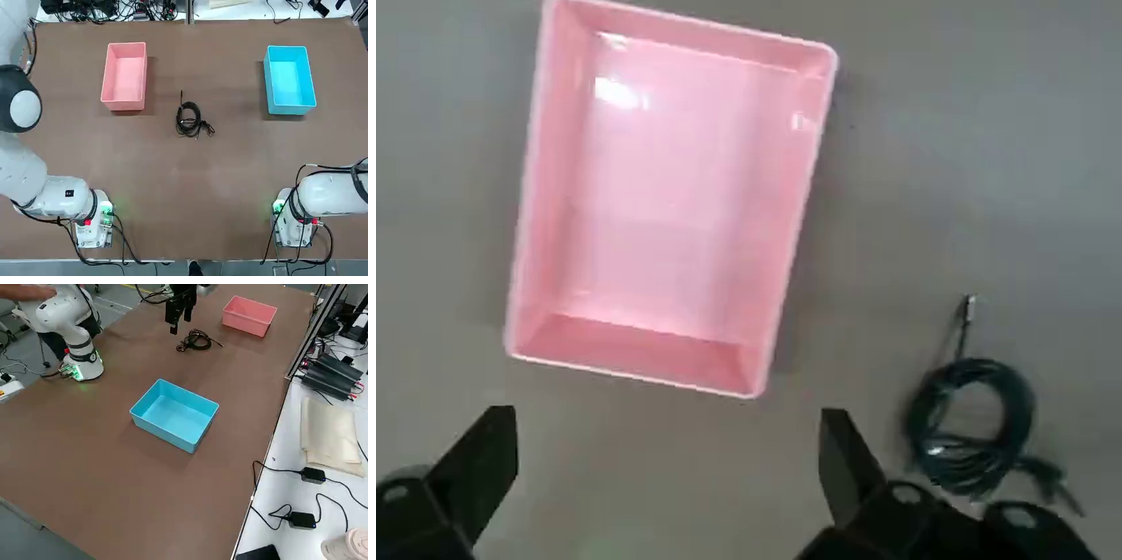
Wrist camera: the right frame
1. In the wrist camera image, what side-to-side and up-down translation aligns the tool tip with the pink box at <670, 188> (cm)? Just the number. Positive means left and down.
2.7, -6.4
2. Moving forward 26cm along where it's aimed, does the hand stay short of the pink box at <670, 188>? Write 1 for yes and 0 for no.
1
